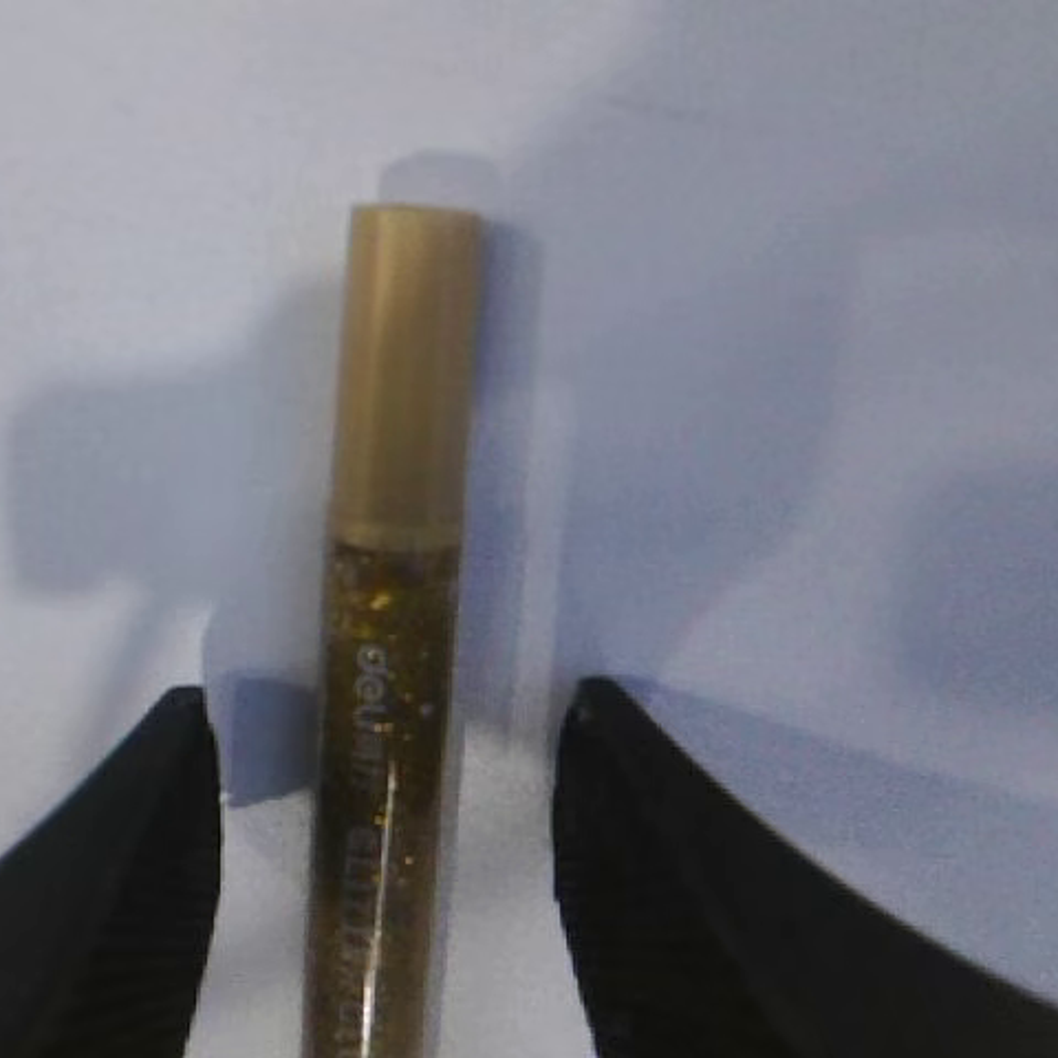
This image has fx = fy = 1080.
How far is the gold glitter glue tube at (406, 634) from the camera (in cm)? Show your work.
Real size: about 1.3 cm
Edges: (322, 629), (452, 638)
Size in the image = sqrt((452 - 322)^2 + (638 - 629)^2) = 130 px
Depth = focal length * real size / size in the image = 1080 * 1.3 / 130 = 10.8 cm
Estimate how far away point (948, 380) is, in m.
0.108
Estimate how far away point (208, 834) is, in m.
0.110
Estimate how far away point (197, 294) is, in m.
0.117
